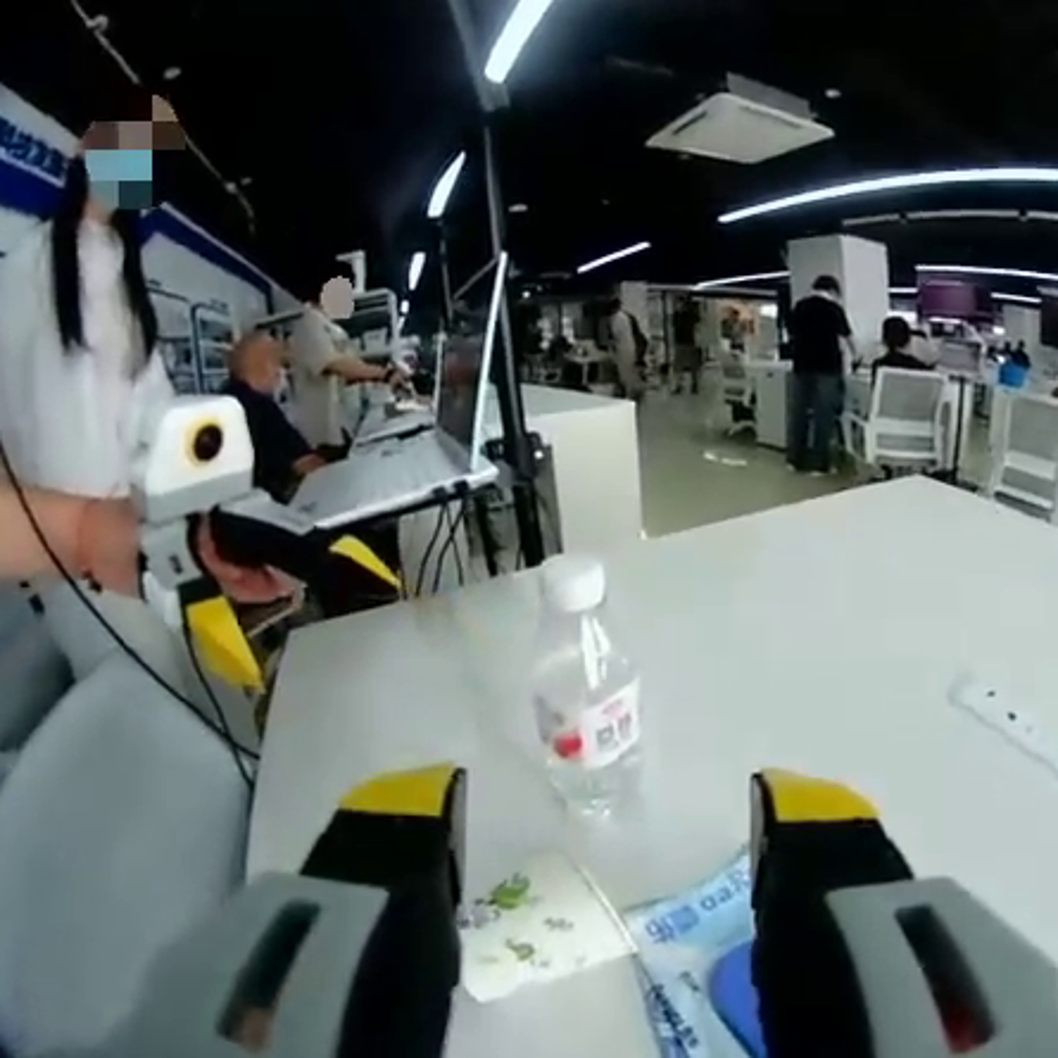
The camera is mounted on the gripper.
Question: How broad is the bottle at x=583, y=674 in mm?
Answer: 54 millimeters

Question: Between the bottle at x=583, y=674 and the white power strip at x=1004, y=721, how far is it in mm?
Answer: 364 millimeters

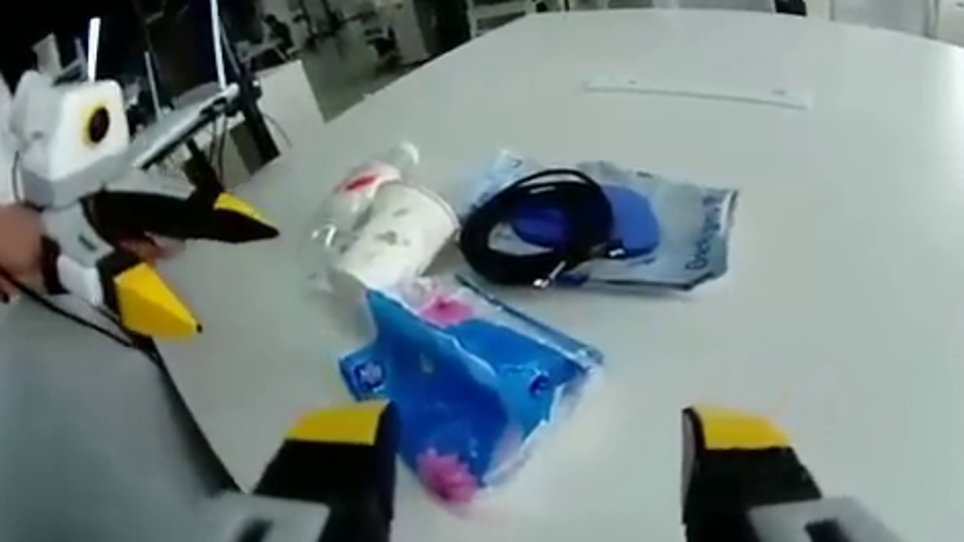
Question: How broad is the paper cup at x=405, y=226 in mm?
Answer: 55 millimeters

Question: Between the blue tissue pack at x=475, y=374 and the paper cup at x=405, y=226, how far is it in mm?
Answer: 120 millimeters

